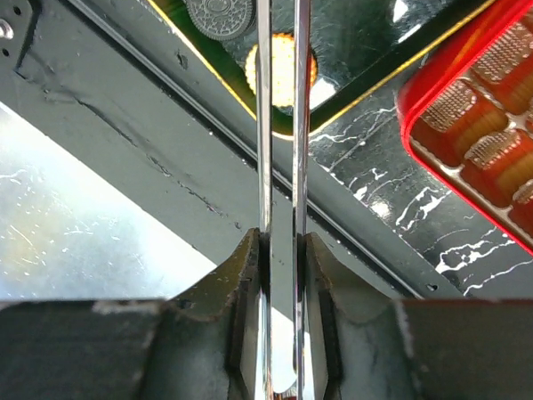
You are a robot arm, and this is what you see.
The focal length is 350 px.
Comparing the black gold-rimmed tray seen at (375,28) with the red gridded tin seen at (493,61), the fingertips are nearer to the black gold-rimmed tray.
